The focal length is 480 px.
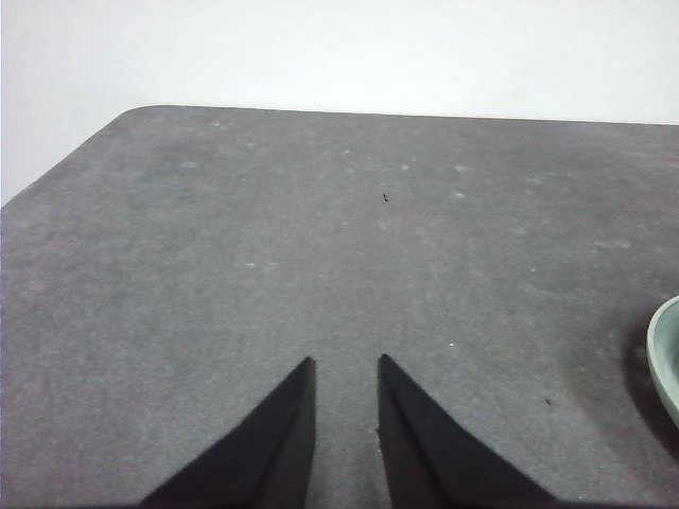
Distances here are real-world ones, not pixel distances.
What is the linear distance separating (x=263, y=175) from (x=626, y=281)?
34.7cm

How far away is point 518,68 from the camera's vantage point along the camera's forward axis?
26.77 inches

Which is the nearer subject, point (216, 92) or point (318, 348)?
point (318, 348)

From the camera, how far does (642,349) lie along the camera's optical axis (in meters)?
0.307

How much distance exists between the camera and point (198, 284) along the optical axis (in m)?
0.342

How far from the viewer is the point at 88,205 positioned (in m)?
0.435

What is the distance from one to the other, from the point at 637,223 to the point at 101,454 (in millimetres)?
465

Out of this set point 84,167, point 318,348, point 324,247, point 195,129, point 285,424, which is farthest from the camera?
point 195,129

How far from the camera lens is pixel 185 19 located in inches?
24.93

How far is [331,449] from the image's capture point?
0.236m

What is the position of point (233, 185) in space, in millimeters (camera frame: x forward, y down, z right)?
(483, -70, -114)

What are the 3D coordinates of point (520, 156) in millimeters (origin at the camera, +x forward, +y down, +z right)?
(589, -120, 210)

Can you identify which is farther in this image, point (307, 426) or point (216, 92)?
point (216, 92)

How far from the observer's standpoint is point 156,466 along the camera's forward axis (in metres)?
0.225

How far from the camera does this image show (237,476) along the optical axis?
7.3 centimetres

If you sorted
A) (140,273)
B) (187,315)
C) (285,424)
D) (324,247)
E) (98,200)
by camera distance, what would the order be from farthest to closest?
(98,200) → (324,247) → (140,273) → (187,315) → (285,424)

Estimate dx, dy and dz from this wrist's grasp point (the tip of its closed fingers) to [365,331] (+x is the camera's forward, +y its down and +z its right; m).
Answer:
(0.185, 0.019, 0.010)

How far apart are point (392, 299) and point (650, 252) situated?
0.780 ft

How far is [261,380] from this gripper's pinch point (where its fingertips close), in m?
0.161

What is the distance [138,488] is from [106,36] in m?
0.621

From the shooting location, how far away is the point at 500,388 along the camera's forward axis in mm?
274

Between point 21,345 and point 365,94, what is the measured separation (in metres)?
0.543

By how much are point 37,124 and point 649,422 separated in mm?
797

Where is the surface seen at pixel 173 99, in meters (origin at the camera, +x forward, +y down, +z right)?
(0.688, -0.222, -0.248)

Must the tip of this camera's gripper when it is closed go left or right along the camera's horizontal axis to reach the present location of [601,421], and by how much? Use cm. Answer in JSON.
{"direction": "right", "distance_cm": 13.4}

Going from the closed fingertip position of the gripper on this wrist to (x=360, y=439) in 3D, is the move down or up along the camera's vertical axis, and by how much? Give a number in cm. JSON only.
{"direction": "down", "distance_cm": 6.3}

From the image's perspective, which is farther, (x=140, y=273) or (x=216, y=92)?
(x=216, y=92)
